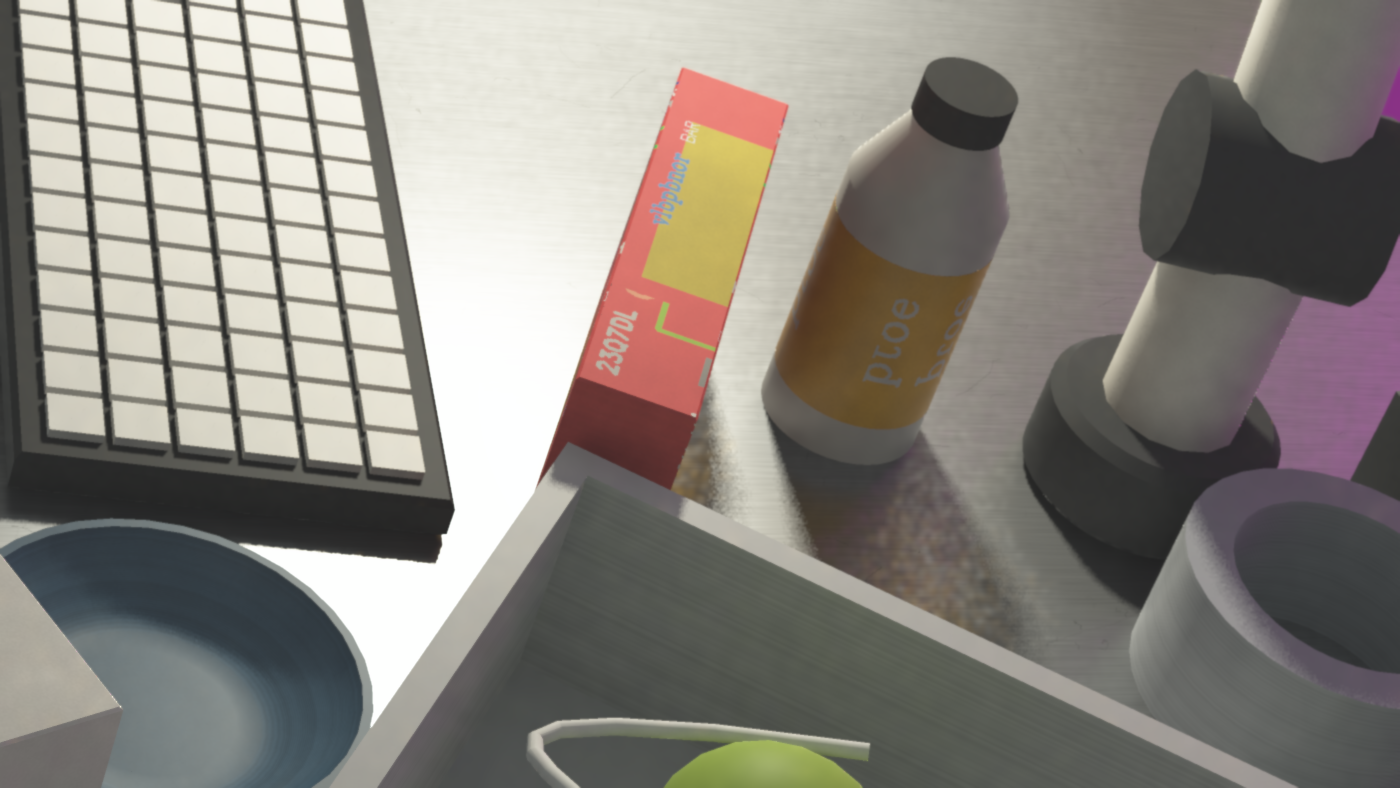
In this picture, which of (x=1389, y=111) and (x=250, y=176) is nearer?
(x=250, y=176)

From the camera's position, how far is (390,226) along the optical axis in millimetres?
1270

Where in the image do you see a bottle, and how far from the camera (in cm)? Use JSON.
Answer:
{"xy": [895, 271], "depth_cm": 122.3}

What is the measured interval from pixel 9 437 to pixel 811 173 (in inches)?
13.81

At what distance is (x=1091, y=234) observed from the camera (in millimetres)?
1414

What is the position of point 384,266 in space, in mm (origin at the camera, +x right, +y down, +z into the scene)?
(-98, -40, 1248)

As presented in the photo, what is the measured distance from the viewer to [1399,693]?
3.871ft

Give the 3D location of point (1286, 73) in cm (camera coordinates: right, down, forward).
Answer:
(17.5, -9.6, 119.7)

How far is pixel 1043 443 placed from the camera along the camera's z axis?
127.9 centimetres

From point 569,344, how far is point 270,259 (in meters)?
0.101

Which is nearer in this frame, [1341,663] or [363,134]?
[1341,663]

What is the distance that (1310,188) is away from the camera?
1.203 meters

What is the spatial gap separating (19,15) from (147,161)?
3.12 inches

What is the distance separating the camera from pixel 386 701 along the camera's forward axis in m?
1.120

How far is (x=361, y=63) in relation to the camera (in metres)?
1.336

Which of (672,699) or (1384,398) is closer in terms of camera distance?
(672,699)

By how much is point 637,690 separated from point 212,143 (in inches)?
10.03

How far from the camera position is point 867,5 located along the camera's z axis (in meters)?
1.490
